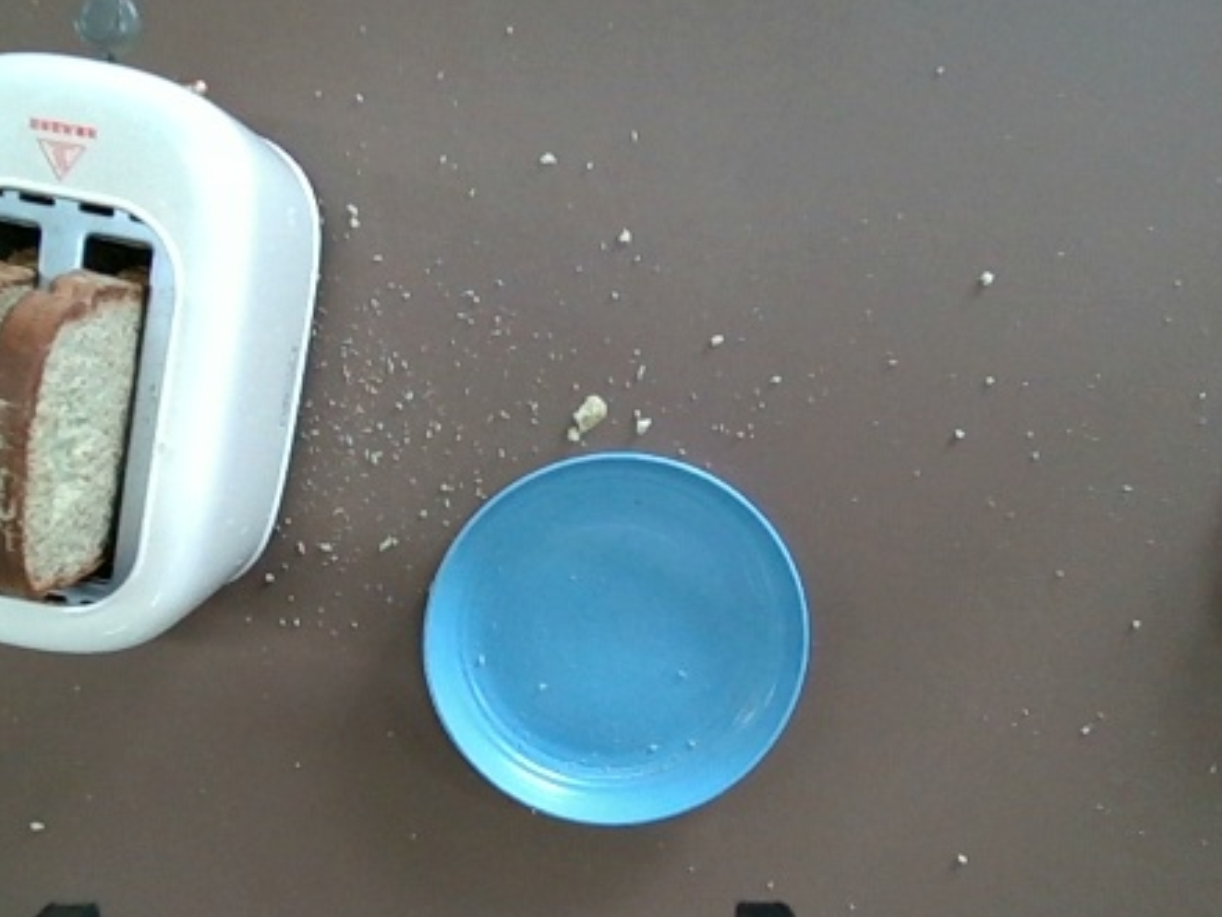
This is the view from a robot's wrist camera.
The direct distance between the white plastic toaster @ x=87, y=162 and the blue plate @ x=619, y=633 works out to 33.9 cm.
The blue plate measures 19.5 cm across.
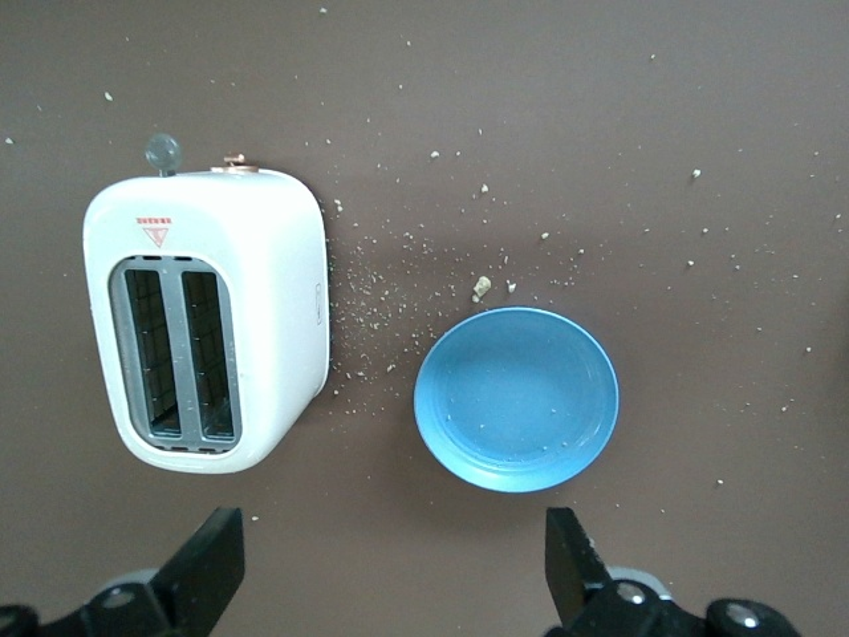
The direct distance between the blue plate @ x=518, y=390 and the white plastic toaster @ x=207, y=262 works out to 31.3 cm.
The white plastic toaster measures 18.4 cm across.
